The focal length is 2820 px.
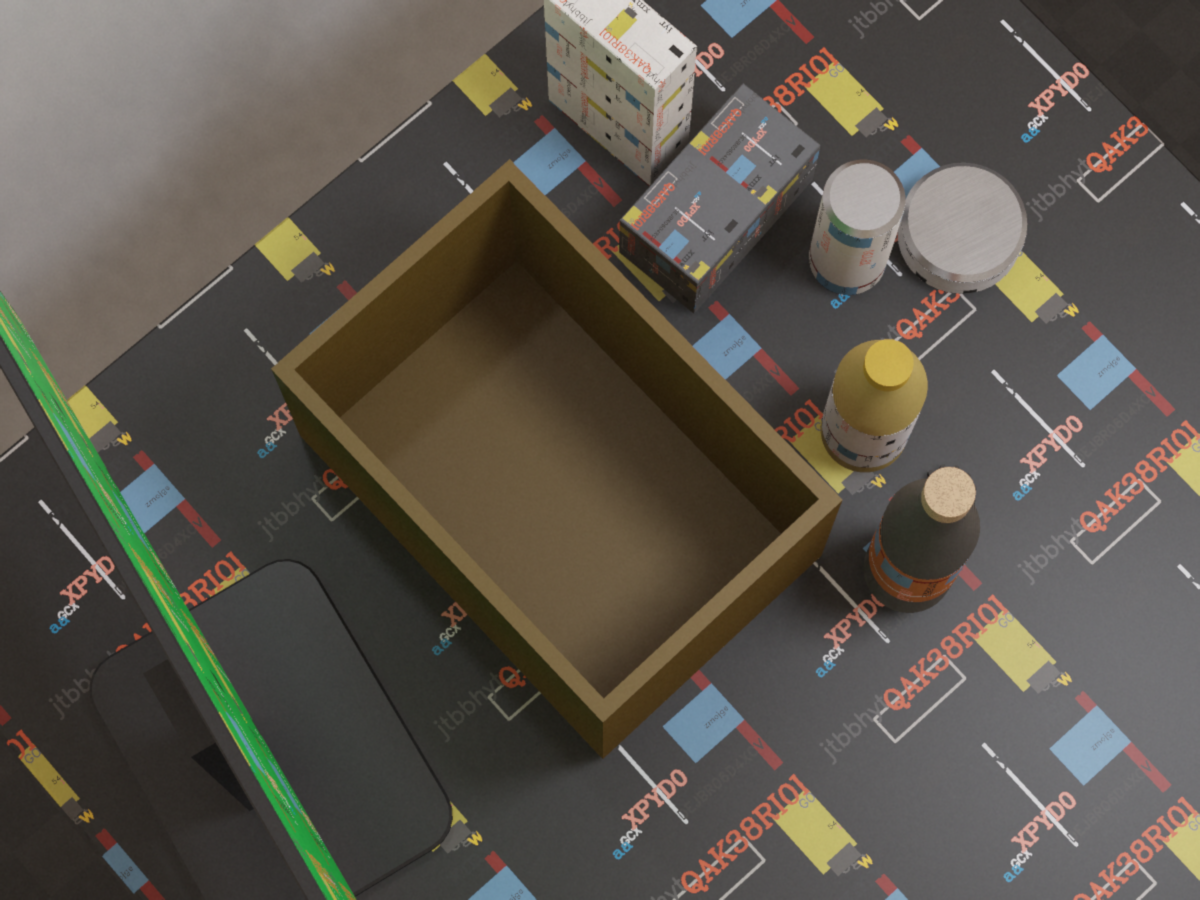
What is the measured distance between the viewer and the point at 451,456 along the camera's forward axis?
1.897 m

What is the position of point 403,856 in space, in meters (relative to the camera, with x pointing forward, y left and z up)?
(1.826, 0.127, -0.263)

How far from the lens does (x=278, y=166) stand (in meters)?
2.531

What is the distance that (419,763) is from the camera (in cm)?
184.1

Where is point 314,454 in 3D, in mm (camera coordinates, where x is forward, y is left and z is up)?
(1900, 192, -3)

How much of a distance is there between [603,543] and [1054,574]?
302 millimetres

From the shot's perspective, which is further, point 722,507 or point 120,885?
point 120,885

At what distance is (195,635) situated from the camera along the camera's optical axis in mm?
1611

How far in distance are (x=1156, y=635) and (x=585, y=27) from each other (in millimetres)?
551

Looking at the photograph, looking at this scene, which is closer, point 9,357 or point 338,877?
point 9,357

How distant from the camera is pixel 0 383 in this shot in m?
2.457

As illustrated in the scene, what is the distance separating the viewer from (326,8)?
2322 mm

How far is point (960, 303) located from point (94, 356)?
0.961m

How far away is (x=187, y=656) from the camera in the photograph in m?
1.365

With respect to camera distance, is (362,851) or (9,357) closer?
(9,357)

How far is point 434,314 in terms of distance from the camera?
1.879 m

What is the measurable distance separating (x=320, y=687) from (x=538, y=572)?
0.535ft
